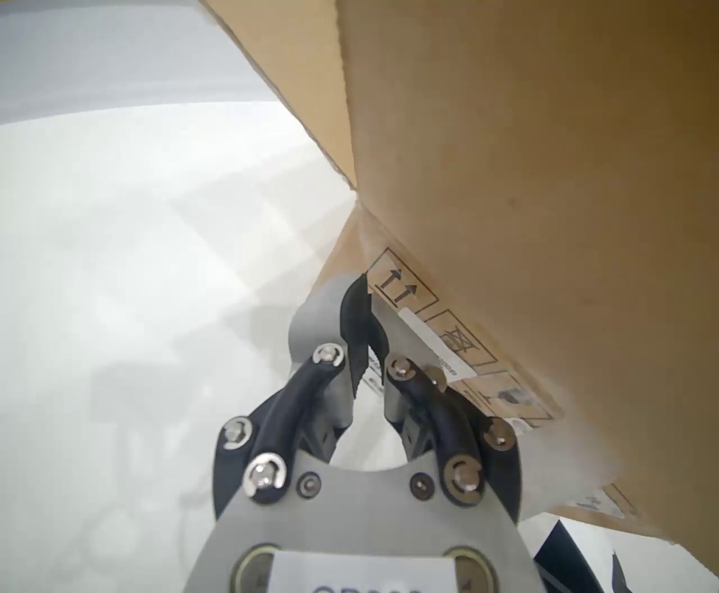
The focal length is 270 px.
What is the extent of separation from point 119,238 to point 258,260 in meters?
0.112

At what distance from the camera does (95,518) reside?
0.493ft

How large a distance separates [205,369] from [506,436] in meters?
0.212

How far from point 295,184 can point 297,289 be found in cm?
12.9

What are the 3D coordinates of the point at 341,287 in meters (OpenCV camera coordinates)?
(-0.010, -0.004, 0.107)

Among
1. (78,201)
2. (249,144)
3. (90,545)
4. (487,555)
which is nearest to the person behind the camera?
(487,555)

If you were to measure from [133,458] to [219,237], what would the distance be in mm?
182

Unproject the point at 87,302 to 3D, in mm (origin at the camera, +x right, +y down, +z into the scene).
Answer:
(-210, 4, 190)

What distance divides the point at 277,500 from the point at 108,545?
20.4 cm

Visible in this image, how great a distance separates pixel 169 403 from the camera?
0.188 metres

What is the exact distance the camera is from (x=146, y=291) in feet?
0.682

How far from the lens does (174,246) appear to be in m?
0.228

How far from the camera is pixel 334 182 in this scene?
0.322 m

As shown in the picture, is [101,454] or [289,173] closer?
[101,454]

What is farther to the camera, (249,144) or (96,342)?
(249,144)

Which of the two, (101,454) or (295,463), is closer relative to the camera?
(295,463)

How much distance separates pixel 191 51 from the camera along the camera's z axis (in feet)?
3.827

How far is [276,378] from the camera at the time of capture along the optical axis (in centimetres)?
22.1

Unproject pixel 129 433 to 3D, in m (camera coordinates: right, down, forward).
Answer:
(-0.163, 0.094, 0.173)

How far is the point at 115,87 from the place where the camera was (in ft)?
3.138

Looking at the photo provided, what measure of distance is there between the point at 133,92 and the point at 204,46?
0.484 meters

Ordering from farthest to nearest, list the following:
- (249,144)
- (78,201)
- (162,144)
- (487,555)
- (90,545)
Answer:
1. (249,144)
2. (162,144)
3. (78,201)
4. (90,545)
5. (487,555)

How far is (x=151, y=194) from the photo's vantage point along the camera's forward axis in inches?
9.30
